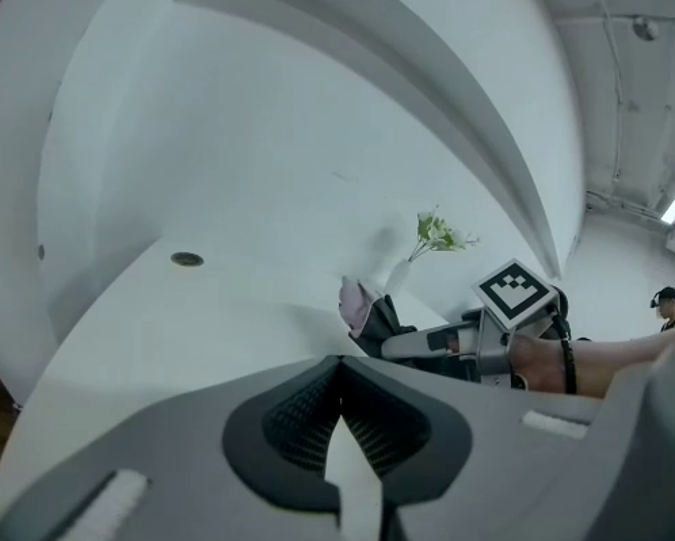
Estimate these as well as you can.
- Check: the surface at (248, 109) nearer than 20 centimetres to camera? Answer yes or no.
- no
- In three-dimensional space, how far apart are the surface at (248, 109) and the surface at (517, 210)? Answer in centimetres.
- 149.8 centimetres
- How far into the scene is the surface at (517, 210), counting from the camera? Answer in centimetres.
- 102.0 centimetres
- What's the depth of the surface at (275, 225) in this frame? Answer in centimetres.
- 50.7 centimetres
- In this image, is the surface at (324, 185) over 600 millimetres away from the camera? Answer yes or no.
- no
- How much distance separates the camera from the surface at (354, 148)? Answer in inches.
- 19.5 inches
